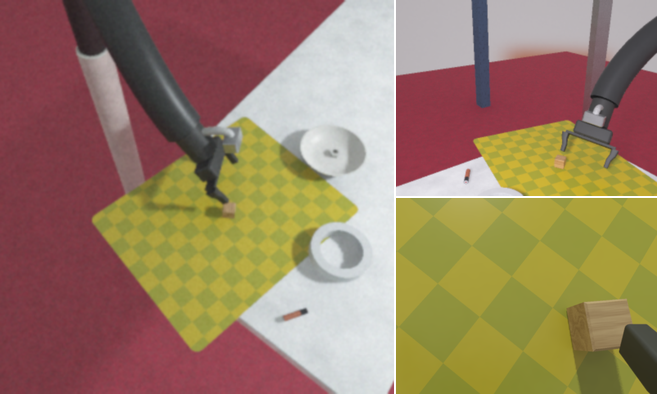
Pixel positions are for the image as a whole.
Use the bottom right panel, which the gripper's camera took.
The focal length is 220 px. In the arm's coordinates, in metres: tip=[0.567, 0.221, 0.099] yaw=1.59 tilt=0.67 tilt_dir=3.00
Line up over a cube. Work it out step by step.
Cube: at (599, 324)
Going straight down, the gripper lands at: (495, 340)
Error right in the picture: about 0.048 m
Error up in the picture: about 0.007 m
Picture right, in the arm's axes = (cos(yaw), sin(yaw)) = (cos(1.59), sin(1.59)) = (-0.019, 1.000)
Picture up, in the arm's axes = (-sin(yaw), cos(yaw)) = (-1.000, -0.019)
Move = error right * picture right + error up * picture up = 0.048 * (-0.019, 1.000) + 0.007 * (-1.000, -0.019) = (-0.008, 0.048) m
New position = tip + move = (0.567, 0.221) + (-0.008, 0.048) = (0.559, 0.269) m
Distance to move = sqrt((-0.008)^2 + 0.048^2) = 0.049 m
Lined up before the move (within 0.02 m)? 0.049 >= 0.02, so no
